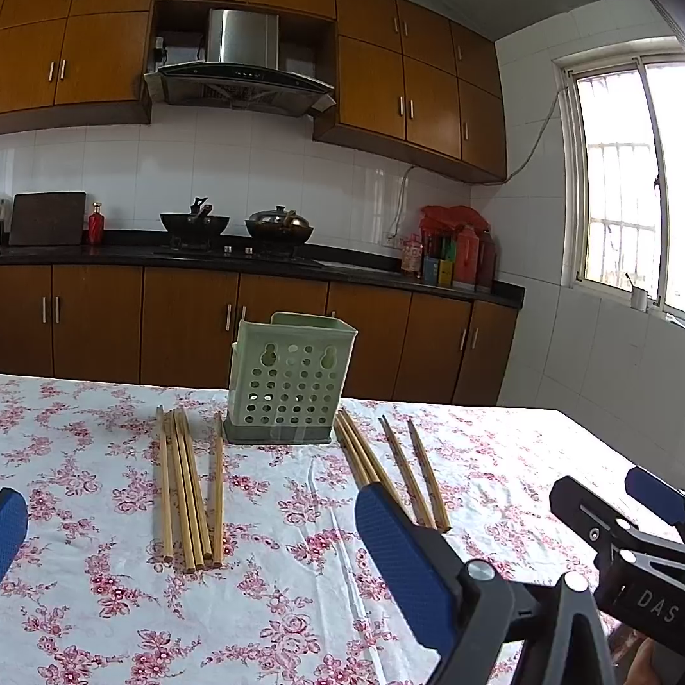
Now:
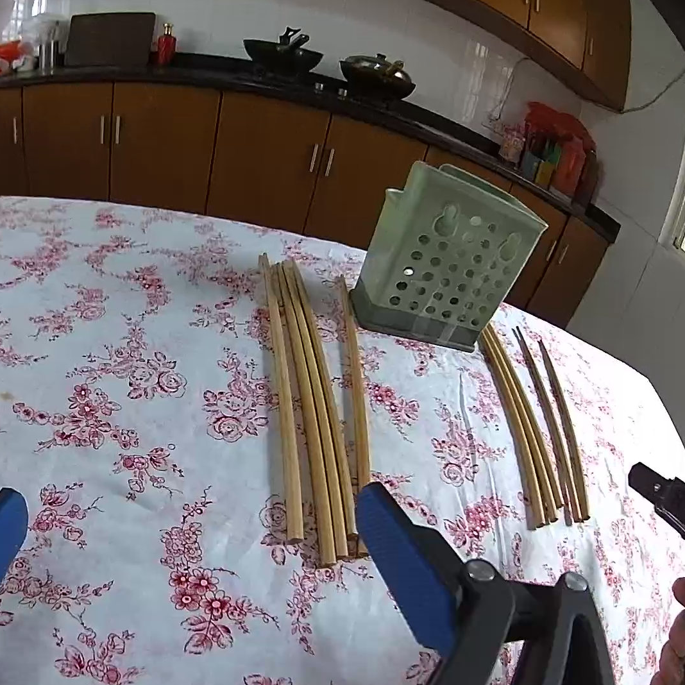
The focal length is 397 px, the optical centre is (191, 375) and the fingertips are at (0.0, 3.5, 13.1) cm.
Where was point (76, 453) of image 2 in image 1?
[35, 523]
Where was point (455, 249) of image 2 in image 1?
[283, 372]
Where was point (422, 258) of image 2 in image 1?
[259, 385]
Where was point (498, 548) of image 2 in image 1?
[340, 558]
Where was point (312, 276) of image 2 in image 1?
[195, 416]
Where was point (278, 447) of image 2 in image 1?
[159, 515]
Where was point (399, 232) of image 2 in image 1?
[239, 372]
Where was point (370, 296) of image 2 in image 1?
[232, 421]
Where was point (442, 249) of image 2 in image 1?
[273, 375]
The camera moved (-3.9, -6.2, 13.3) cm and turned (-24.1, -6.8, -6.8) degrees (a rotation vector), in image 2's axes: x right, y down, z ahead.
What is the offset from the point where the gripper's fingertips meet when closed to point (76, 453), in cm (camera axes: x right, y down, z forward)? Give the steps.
Match in image 1: (35, 523)
Lens distortion: too large to triangulate
Estimated depth ≈ 18.6 cm
Right of the camera ≈ -5.6 cm
Down from the camera ≈ 3.8 cm
Offset = (right, down, depth) − fingertips = (-5.6, 3.8, 18.6) − (0.0, 3.5, 13.1) = (-5.6, 0.3, 5.5) cm
Between the fingers? no
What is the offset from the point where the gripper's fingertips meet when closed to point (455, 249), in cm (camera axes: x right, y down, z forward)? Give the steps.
Match in image 1: (283, 372)
Lens distortion: too large to triangulate
Estimated depth ≈ 23.1 cm
Right of the camera ≈ 19.2 cm
Down from the camera ≈ -9.2 cm
Offset = (right, down, depth) − fingertips = (19.2, -9.2, 23.1) − (0.0, 3.5, 13.1) = (19.2, -12.7, 10.0) cm
Between the fingers? no
